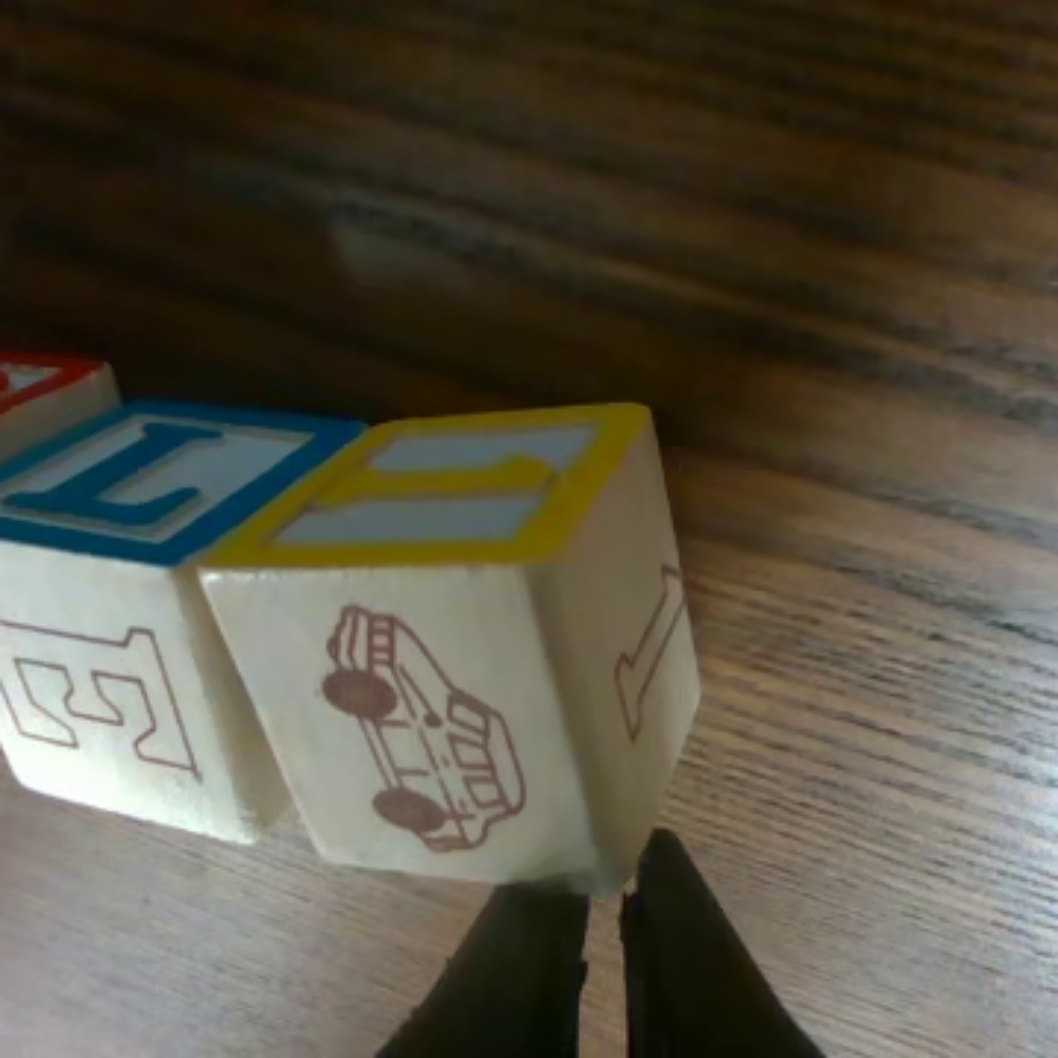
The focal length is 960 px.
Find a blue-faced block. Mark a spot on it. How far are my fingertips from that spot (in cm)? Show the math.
Where the fingertips would meet: pixel (597, 876), depth ≈ 9.5 cm
Blue-faced block: pixel (63, 542), depth ≈ 7.9 cm
Forward = object depth − fingertip depth = 7.9 − 9.5 = -1.6 cm
Right of the fingertips ≈ -4.4 cm
Down from the fingertips ≈ -3.3 cm
Total distance = √(forward² + right² + down²) = √((-1.6)² + (-4.4)² + (-3.3)²) = 5.7 cm
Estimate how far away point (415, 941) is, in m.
0.141
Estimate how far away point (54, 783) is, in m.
0.093
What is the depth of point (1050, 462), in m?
0.079
